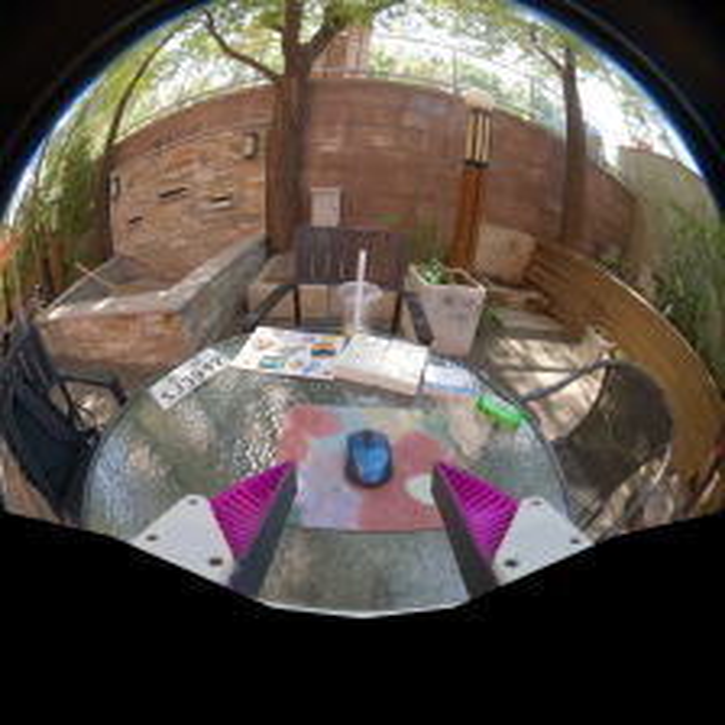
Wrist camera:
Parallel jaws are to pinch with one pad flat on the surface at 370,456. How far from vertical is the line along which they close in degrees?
9
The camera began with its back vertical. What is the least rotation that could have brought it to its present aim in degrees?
37
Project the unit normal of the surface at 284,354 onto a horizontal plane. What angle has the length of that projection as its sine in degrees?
2
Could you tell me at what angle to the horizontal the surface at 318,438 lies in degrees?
0
